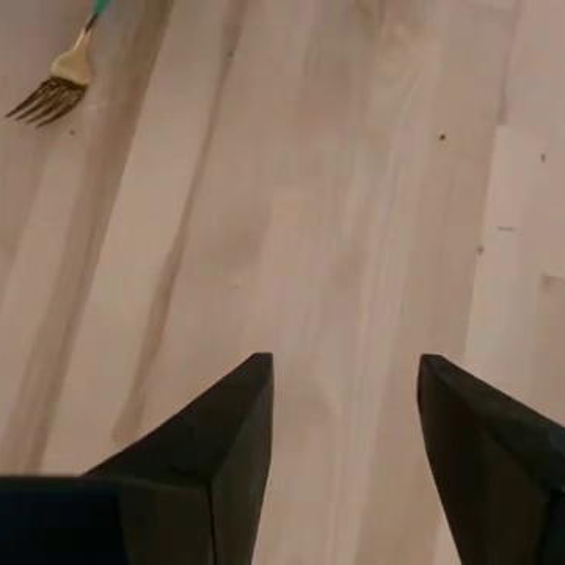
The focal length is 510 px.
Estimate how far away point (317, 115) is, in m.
0.339
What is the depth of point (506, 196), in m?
0.347
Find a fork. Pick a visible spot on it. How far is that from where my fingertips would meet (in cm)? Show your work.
Where the fingertips would meet: at (350, 372), depth ≈ 10.9 cm
Fork: at (55, 85), depth ≈ 31.9 cm
Forward = object depth - fingertip depth = 31.9 - 10.9 = 21.0 cm
Right of the fingertips ≈ -16.6 cm
Down from the fingertips ≈ -14.6 cm
Total distance = √(forward² + right² + down²) = √(21.0² + (-16.6)² + (-14.6)²) = 30.5 cm
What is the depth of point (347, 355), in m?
0.316
